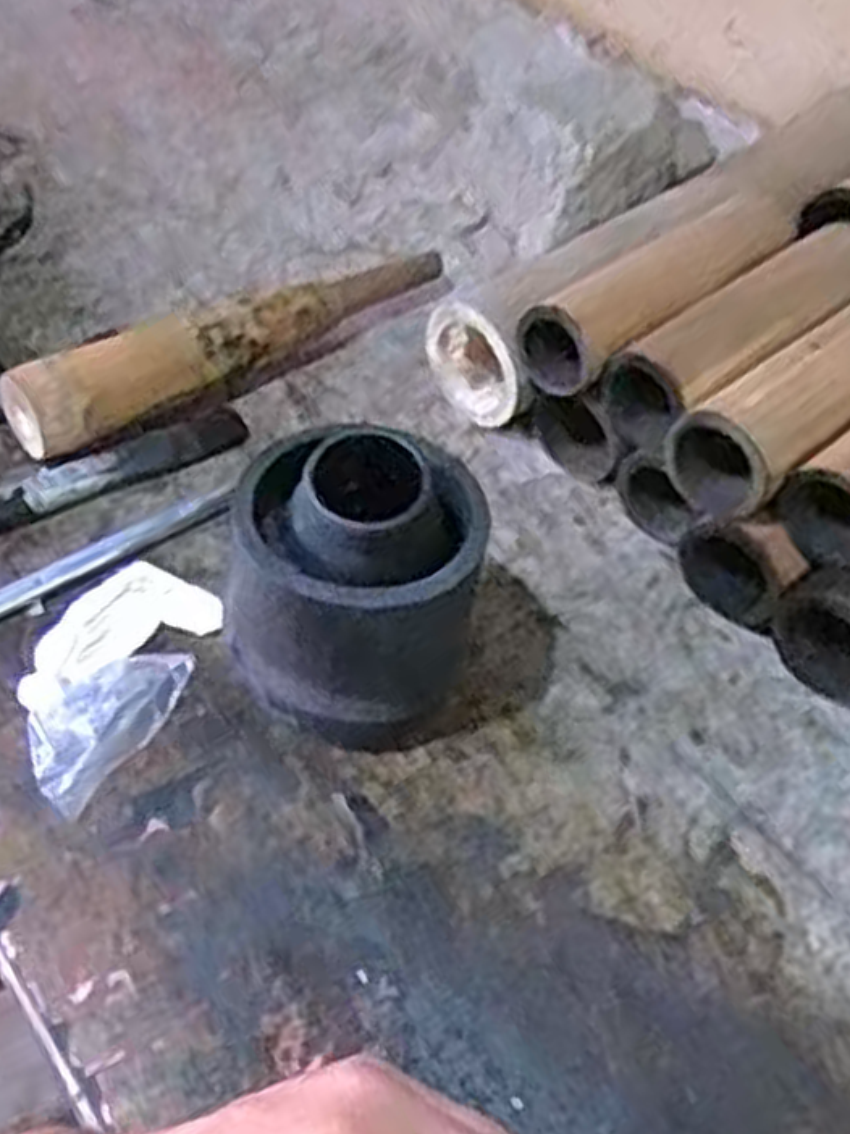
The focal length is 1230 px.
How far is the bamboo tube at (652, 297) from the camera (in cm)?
65.9
